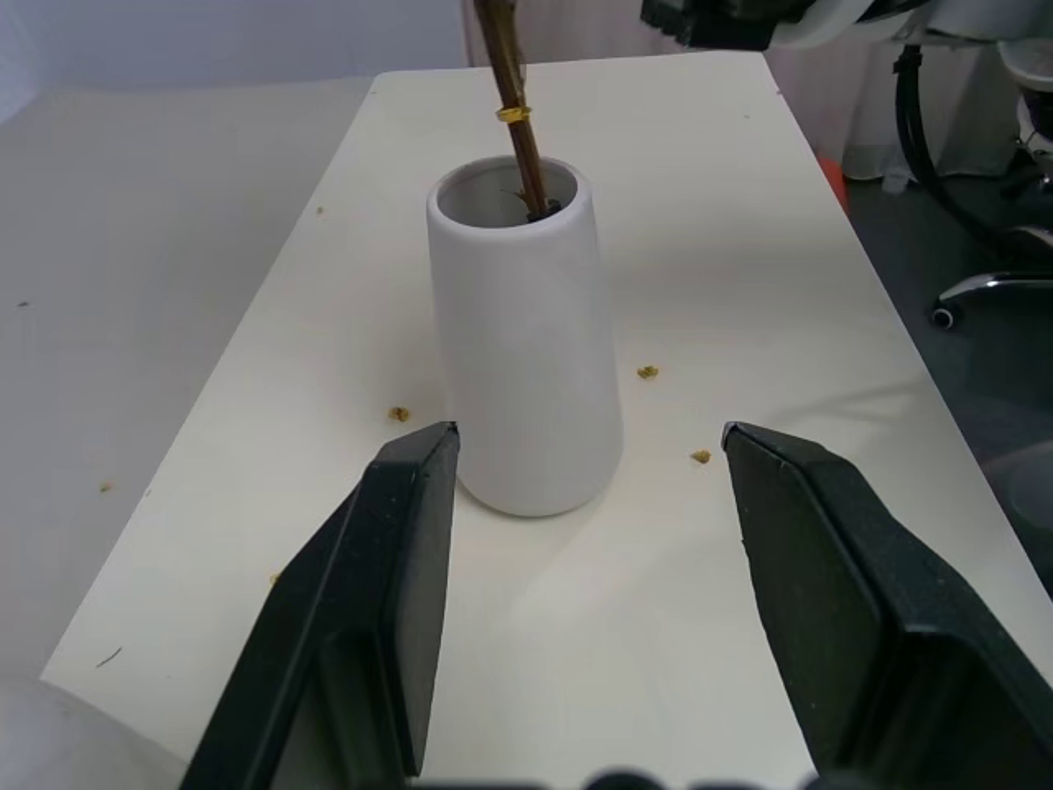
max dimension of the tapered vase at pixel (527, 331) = 5.1 inches
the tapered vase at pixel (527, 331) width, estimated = 2.4 inches
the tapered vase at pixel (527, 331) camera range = 7.9 inches
